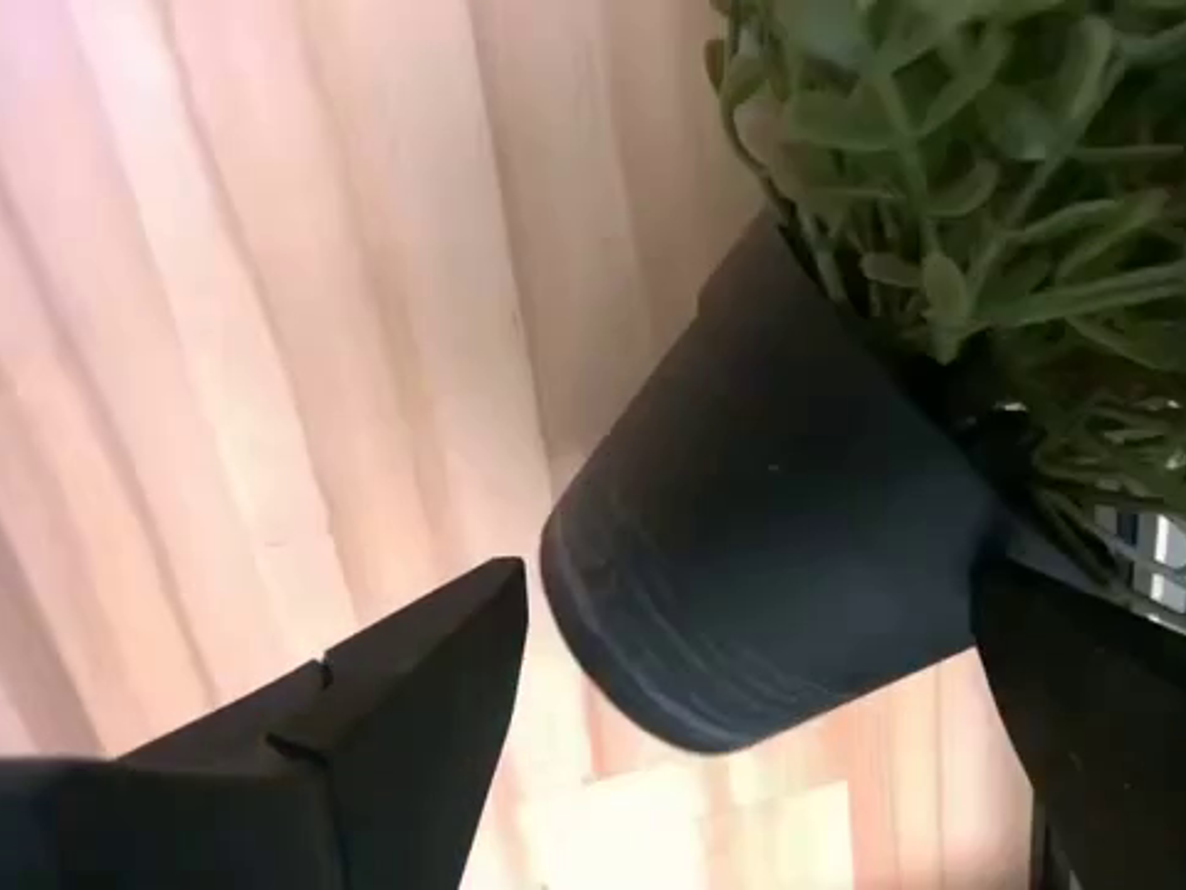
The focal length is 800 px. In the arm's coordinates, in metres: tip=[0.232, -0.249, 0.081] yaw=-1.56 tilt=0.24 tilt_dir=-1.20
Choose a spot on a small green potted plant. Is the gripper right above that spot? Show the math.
Small green potted plant: at (1026, 280)
Going straight down, the gripper lands at: (745, 564)
Error right in the image ≈ 0.023 m
Error up in the image ≈ 0.042 m
Image right, in the arm's axes = (cos(yaw), sin(yaw)) = (cos(-1.56), sin(-1.56)) = (0.011, -1.000)
Image up, in the arm's axes = (-sin(yaw), cos(yaw)) = (1.000, 0.011)
Move = error right × image right + error up × image up = 0.023 × (0.011, -1.000) + 0.042 × (1.000, 0.011) = (0.042, -0.023) m
New position = tip + move = (0.232, -0.249) + (0.042, -0.023) = (0.274, -0.272) m
Distance to move = √(0.042² + (-0.023)²) = 0.048 m
Lined up (within 0.02 m)? 0.048 ≥ 0.02, so no
